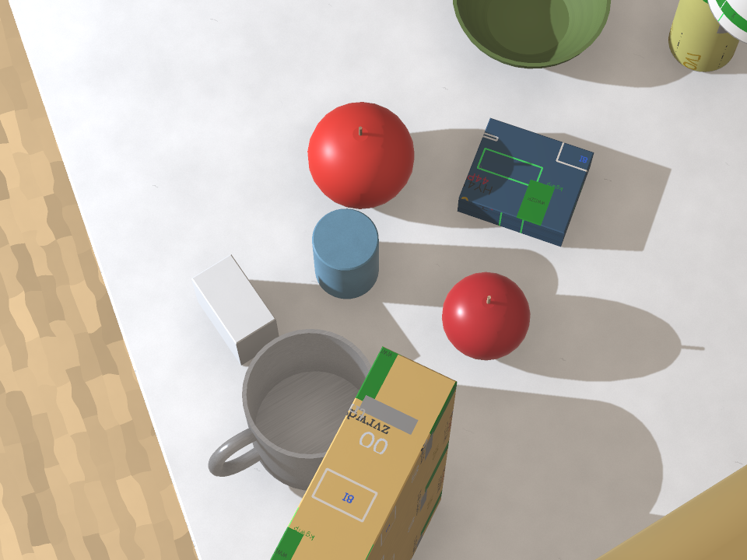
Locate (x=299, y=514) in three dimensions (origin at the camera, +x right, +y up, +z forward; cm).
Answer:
(-4.1, -12.8, 94.5)

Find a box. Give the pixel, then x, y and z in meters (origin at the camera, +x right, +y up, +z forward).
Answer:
(524, 182), at (0.113, 0.073, 1.293)

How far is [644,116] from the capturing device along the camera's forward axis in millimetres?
1342

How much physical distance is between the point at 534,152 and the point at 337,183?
0.154 m

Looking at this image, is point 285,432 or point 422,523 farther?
point 285,432

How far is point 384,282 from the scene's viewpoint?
1.294 meters

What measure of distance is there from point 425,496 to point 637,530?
0.661ft

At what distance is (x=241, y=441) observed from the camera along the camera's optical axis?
46.05 inches

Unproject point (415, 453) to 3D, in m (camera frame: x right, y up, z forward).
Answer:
(0.023, -0.096, 0.956)

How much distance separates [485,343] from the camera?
1.228m

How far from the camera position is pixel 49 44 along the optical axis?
1366 millimetres

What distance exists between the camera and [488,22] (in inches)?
53.83

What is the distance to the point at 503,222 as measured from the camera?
130.1 cm

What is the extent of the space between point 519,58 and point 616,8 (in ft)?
0.309

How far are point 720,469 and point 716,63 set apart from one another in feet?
1.046

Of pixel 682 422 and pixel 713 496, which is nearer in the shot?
pixel 713 496

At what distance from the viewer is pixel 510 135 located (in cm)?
130.6

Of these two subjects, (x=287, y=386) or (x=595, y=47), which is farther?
(x=595, y=47)
